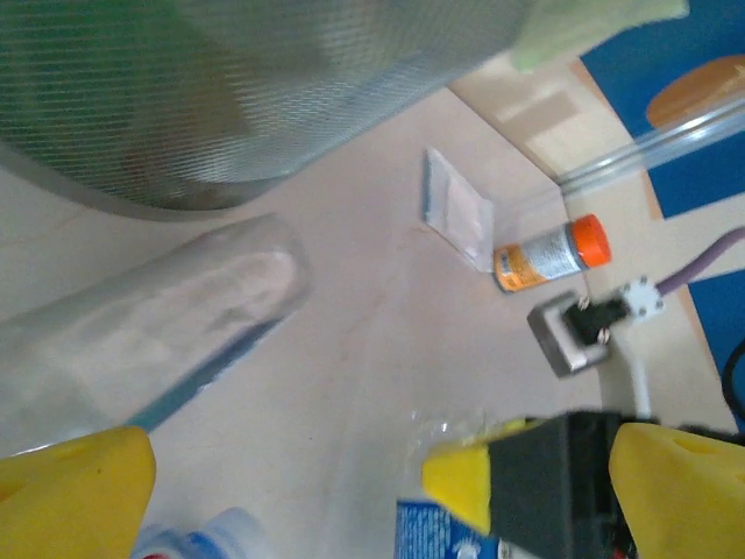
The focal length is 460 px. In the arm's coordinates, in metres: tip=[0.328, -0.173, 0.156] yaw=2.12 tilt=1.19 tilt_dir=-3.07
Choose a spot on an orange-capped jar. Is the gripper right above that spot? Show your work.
Orange-capped jar: at (575, 247)
Where the gripper would land: (110, 492)
Error right in the image ≈ 0.322 m
Error up in the image ≈ 0.222 m
Image right, in the arm's axes = (cos(yaw), sin(yaw)) = (cos(2.12), sin(2.12)) = (-0.522, 0.853)
Image up, in the arm's axes = (-sin(yaw), cos(yaw)) = (-0.853, -0.522)
Move = error right × image right + error up × image up = 0.322 × (-0.522, 0.853) + 0.222 × (-0.853, -0.522) = (-0.357, 0.159) m
New position = tip + move = (0.328, -0.173) + (-0.357, 0.159) = (-0.029, -0.014) m
Length of the move = √((-0.357)² + 0.159²) = 0.391 m
Lined up (within 0.02 m)? 0.391 ≥ 0.02, so no
